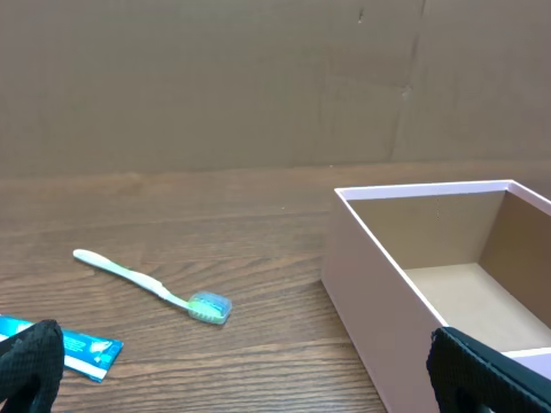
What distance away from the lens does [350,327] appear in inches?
12.51

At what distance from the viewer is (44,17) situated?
1.496 feet

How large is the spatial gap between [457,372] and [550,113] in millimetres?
812

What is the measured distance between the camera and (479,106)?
0.677 meters

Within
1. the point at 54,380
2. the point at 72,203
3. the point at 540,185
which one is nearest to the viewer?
the point at 54,380

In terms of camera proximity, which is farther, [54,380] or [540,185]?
[540,185]

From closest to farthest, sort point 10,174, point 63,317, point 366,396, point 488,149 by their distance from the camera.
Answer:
point 366,396
point 63,317
point 10,174
point 488,149

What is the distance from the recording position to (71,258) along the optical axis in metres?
0.387

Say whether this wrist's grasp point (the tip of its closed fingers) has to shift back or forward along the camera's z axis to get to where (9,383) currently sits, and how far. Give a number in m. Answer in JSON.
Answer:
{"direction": "back", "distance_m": 0.025}

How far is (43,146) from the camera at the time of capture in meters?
0.534

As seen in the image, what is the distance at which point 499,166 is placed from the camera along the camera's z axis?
70.1 centimetres

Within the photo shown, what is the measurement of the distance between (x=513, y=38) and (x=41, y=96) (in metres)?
0.734

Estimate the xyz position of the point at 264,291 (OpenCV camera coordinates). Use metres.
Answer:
(-0.011, 0.084, 0.365)

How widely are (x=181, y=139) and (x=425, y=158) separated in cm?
44.1

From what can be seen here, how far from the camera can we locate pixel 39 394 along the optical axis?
8.0cm

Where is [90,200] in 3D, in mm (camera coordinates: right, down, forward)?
(-258, -9, 501)

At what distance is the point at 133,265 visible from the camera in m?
0.386

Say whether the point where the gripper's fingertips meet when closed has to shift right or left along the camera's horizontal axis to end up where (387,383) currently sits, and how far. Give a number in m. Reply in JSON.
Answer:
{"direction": "right", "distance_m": 0.084}

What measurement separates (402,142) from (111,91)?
48.8cm

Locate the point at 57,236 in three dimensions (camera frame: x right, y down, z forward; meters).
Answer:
(-0.257, 0.036, 0.421)

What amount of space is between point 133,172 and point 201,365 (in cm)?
39.0

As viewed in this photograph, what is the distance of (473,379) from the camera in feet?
0.263

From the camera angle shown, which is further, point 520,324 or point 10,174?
point 10,174

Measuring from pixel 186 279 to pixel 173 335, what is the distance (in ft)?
0.242

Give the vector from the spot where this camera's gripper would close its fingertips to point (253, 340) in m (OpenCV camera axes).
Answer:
(-0.012, 0.078, 0.217)

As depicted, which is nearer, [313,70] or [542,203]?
[542,203]

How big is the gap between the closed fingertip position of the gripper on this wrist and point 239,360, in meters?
0.218
